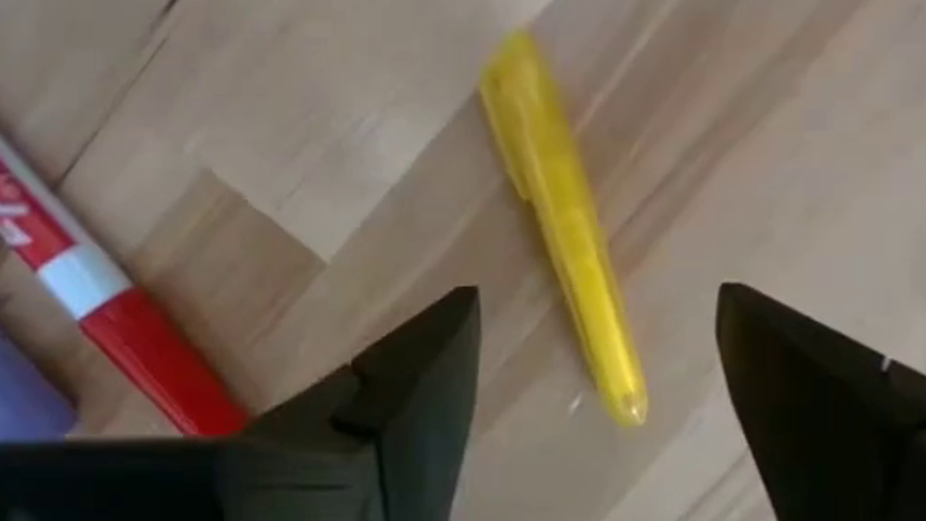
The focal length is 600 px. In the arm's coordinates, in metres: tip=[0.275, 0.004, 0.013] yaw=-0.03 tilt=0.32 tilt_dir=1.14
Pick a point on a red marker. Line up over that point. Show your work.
Red marker: at (104, 307)
Going straight down, the gripper lands at: (588, 287)
Gap right in the picture ≈ -0.096 m
Gap up in the picture ≈ -0.003 m
Picture right, in the arm's axes = (cos(yaw), sin(yaw)) = (cos(-0.03), sin(-0.03)) = (1.000, -0.030)
Picture up, in the arm's axes = (-sin(yaw), cos(yaw)) = (0.030, 1.000)
Move = gap right × picture right + gap up × picture up = -0.096 × (1.000, -0.030) + (-0.003) × (0.030, 1.000) = (-0.096, 0.000) m
Target = tip + move = (0.275, 0.004) + (-0.096, 0.000) = (0.179, 0.004) m
Length of the move = √((-0.096)² + 0.000²) = 0.096 m
Lined up already (within 0.02 m)? 0.096 ≥ 0.02, so no
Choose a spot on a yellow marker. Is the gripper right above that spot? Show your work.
Yellow marker: at (560, 224)
Going straight down, the gripper lands at: (588, 287)
Gap right in the picture ≈ -0.005 m
Gap up in the picture ≈ 0.013 m
Picture right, in the arm's axes = (cos(yaw), sin(yaw)) = (cos(-0.03), sin(-0.03)) = (1.000, -0.030)
Picture up, in the arm's axes = (-sin(yaw), cos(yaw)) = (0.030, 1.000)
Move = gap right × picture right + gap up × picture up = -0.005 × (1.000, -0.030) + 0.013 × (0.030, 1.000) = (-0.005, 0.013) m
Target = tip + move = (0.275, 0.004) + (-0.005, 0.013) = (0.270, 0.017) m
Length of the move = √((-0.005)² + 0.013²) = 0.014 m
Lined up (within 0.02 m)? 0.014 < 0.02, so yes
